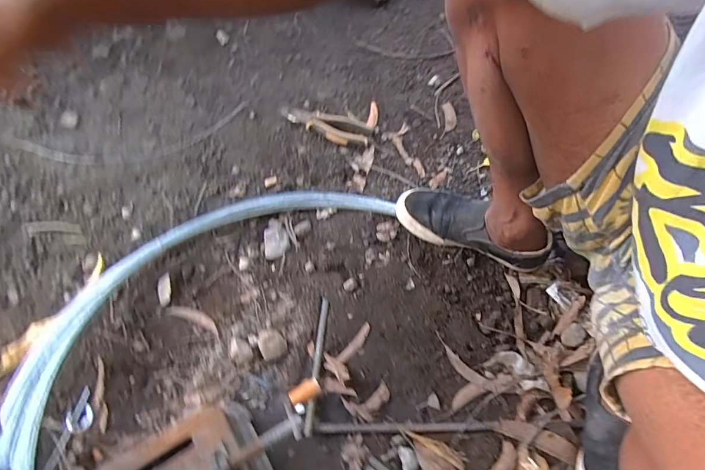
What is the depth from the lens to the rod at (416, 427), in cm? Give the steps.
Opposite edges: (314, 428), (496, 426)
Real size across the view ≈ 26.7 cm
Size in pixels = √((496 − 314)² + (428 − 426)²) = 182 px
Focal length ≈ 380 px
Distance from the camera = focal length × real size / size in pixels = 380 × 26.7 / 182 = 55.7 cm
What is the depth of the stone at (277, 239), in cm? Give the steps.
Opposite edges: (275, 218), (275, 259)
Real size across the view ≈ 7.3 cm
Size in pixels = 259 − 218 = 41 px
Distance from the camera = focal length × real size / size in pixels = 380 × 7.3 / 41 = 67.7 cm
